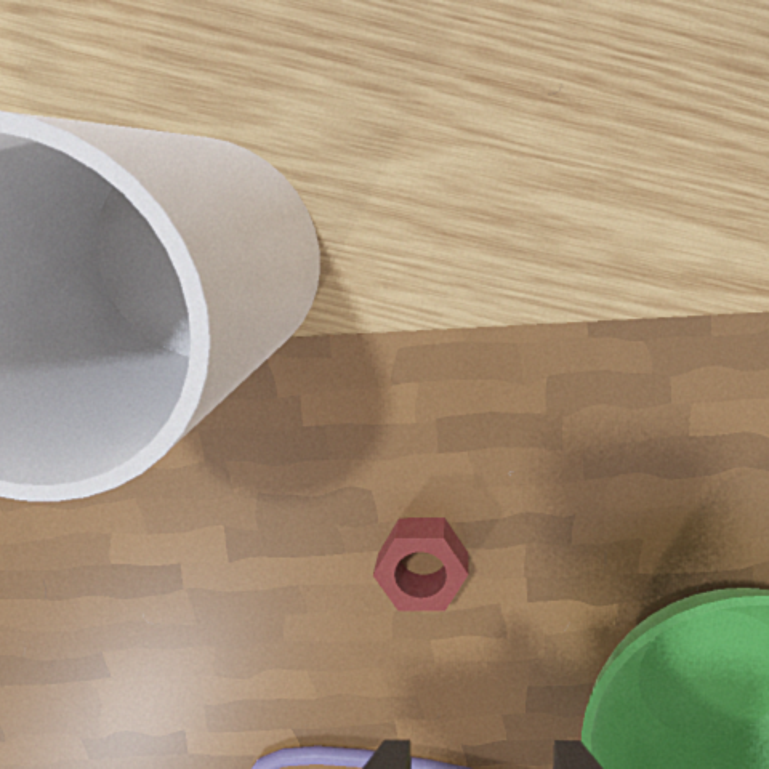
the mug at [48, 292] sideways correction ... left 108 millimetres
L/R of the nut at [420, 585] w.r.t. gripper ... left
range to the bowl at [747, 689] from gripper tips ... 168 millimetres
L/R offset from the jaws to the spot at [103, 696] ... left 132 millimetres
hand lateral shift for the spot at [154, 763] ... left 118 millimetres
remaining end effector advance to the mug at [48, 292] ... 87 millimetres
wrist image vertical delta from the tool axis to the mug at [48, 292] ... up 56 millimetres
